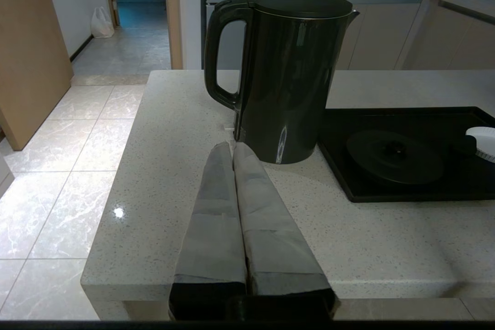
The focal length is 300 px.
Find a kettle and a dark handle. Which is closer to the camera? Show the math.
Kettle: pixel (296, 28), depth ≈ 35.3 cm
Dark handle: pixel (222, 17), depth ≈ 39.2 cm
Depths: 35.3 < 39.2
Closer: kettle
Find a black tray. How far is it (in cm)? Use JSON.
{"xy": [434, 125], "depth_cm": 55.9}
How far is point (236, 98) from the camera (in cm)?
46.7
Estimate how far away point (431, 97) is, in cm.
65.8
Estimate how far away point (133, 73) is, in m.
3.164
